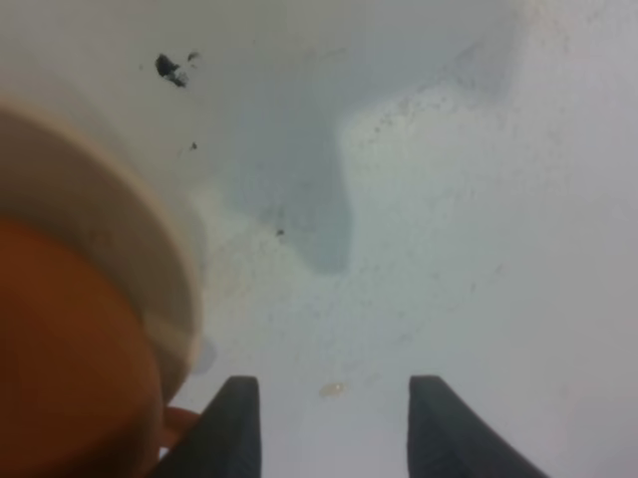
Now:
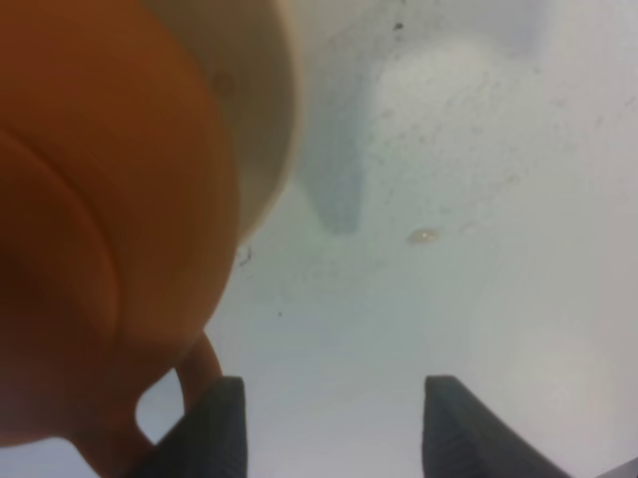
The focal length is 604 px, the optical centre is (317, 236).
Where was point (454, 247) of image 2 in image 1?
[361, 395]
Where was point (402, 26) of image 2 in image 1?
[283, 232]
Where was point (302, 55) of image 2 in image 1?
[198, 262]
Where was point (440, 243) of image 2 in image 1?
[348, 393]
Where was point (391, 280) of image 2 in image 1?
[309, 428]
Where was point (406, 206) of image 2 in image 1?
[312, 367]
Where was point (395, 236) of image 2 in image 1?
[306, 392]
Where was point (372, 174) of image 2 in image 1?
[277, 346]
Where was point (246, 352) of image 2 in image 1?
out of view
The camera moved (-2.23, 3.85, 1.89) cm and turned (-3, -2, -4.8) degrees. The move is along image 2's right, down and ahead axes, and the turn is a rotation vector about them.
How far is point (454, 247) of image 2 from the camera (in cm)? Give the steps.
Same point in image 1: (361, 395)
Lens distortion: small
Without the rotation = (361, 395) rotated by (3, 2, 4.8) degrees = (370, 366)
Parallax in y = 366 − 247 = 119 px
Pixels from centre = 366 − 236 = 130 px
Depth = (focal length × move down − pixels from centre × move ahead) ÷ parallax = (604 × 3.85 − 130 × 1.89) ÷ 119 = (2325.4 − 245.7) ÷ 119 = 2079.7 ÷ 119 = 17.5 cm
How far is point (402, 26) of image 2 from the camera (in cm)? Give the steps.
Same point in image 1: (283, 232)
Lens distortion: small
Without the rotation = (283, 232) rotated by (3, 2, 4.8) degrees = (306, 198)
Parallax in y = 198 − 26 = 172 px
Pixels from centre = 198 − 236 = -38 px
Depth = (focal length × move down − pixels from centre × move ahead) ÷ parallax = (604 × 3.85 − (-38) × 1.89) ÷ 172 = (2325.4 − (-71.82)) ÷ 172 = 2397.22 ÷ 172 = 13.9 cm
